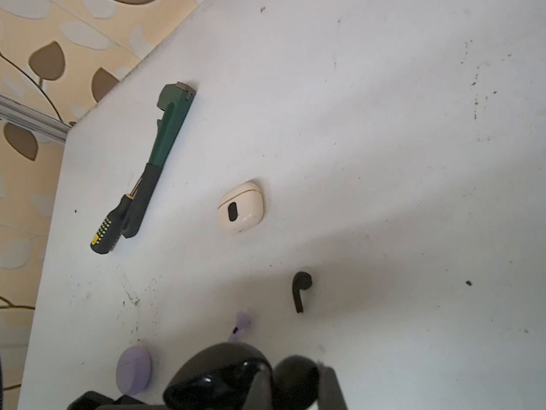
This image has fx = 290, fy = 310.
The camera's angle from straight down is 41 degrees.
